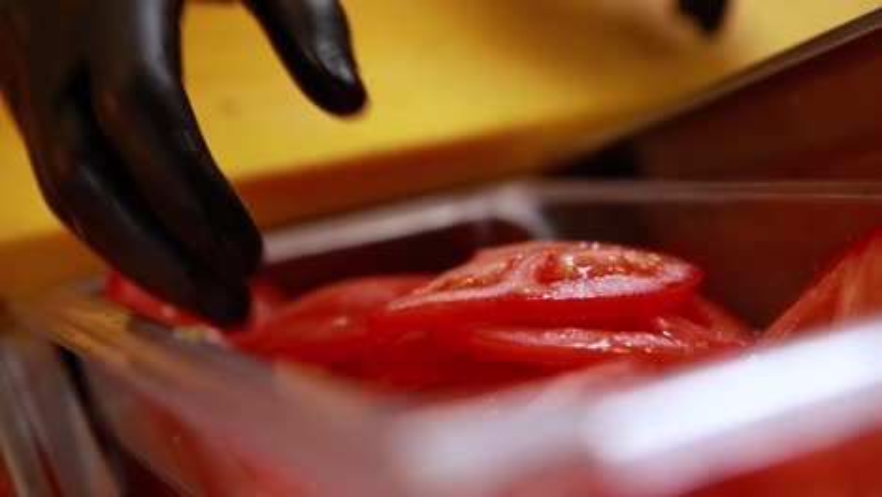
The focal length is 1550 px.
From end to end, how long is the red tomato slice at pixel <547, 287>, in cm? 6.5 cm
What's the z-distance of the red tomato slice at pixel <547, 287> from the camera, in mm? 303 mm
